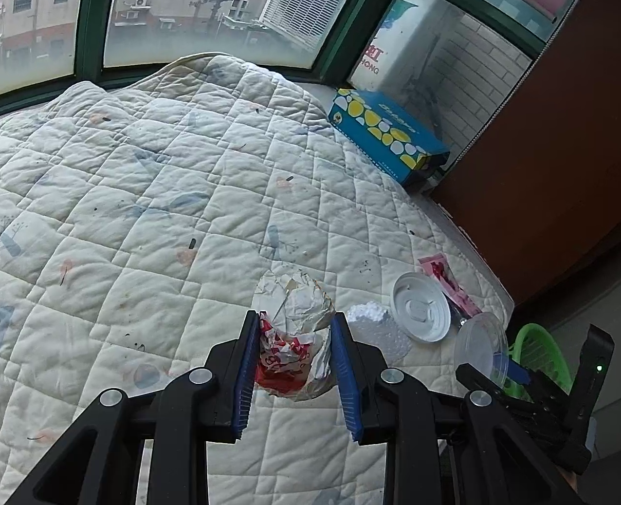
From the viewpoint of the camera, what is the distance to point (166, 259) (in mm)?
267

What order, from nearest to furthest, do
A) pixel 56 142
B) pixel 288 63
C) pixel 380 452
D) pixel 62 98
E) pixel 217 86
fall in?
1. pixel 380 452
2. pixel 56 142
3. pixel 62 98
4. pixel 217 86
5. pixel 288 63

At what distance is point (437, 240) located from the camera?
482 millimetres

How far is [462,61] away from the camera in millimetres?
921

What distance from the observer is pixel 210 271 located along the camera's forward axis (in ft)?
0.923

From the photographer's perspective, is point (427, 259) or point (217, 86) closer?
point (427, 259)

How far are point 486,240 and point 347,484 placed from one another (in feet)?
1.618

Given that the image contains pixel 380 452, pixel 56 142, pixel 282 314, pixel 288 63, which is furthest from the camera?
pixel 288 63

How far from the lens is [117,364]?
193 millimetres

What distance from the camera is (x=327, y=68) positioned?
0.711 m

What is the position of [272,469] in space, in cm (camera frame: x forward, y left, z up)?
(19.7, 2.8, -17.7)

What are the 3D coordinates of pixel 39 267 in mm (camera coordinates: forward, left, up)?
(195, 253, -16)

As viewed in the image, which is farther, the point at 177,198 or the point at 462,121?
the point at 462,121

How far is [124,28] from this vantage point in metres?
0.341

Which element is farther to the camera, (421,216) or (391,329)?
(421,216)

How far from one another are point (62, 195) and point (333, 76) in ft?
2.436

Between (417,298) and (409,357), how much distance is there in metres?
0.085

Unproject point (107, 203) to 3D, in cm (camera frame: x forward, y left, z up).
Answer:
(26.8, 21.9, 5.2)

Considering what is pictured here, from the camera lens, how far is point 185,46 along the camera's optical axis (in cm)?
46.3

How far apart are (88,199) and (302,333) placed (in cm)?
29.1

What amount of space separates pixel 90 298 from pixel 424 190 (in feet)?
1.945

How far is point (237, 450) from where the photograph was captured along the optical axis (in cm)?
19.6

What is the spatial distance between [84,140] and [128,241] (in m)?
0.184
